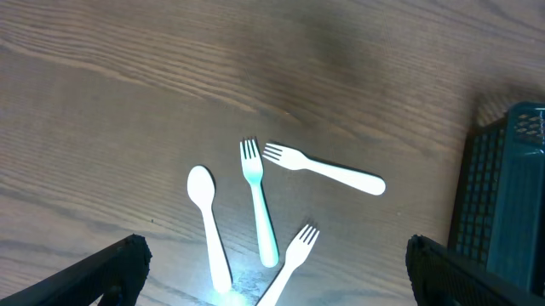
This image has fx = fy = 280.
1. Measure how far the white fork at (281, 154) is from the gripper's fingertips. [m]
0.268 m
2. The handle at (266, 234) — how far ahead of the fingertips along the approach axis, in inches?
7.7 in
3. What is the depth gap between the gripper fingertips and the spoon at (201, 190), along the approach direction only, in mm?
227 mm
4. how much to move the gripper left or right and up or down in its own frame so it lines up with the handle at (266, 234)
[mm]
11 mm left / 170 mm down
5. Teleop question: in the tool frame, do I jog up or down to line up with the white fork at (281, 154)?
down
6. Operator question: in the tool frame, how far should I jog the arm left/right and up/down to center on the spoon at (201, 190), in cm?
9.4 cm left / 12.7 cm down
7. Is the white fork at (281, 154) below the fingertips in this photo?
no
